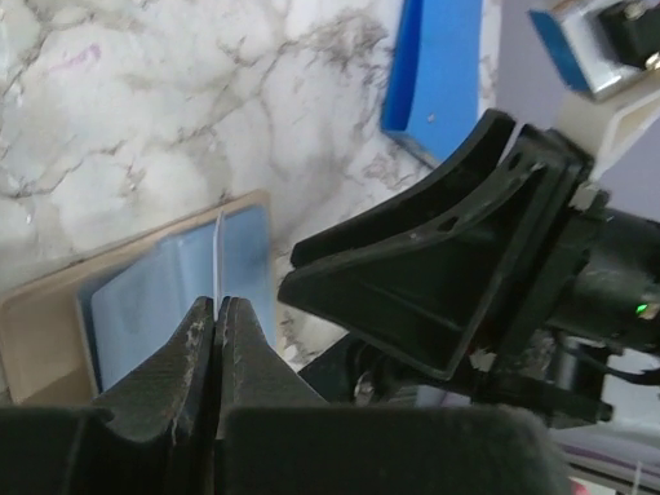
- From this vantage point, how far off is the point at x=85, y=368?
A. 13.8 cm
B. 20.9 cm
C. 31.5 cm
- B. 20.9 cm
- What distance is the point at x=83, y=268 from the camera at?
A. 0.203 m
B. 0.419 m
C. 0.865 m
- A. 0.203 m
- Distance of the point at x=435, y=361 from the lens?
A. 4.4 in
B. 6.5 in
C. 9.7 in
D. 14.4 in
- C. 9.7 in
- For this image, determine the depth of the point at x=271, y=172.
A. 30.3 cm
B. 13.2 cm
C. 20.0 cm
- A. 30.3 cm
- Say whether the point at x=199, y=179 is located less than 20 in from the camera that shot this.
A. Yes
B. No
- A. Yes
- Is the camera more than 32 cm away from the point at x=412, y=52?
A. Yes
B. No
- A. Yes
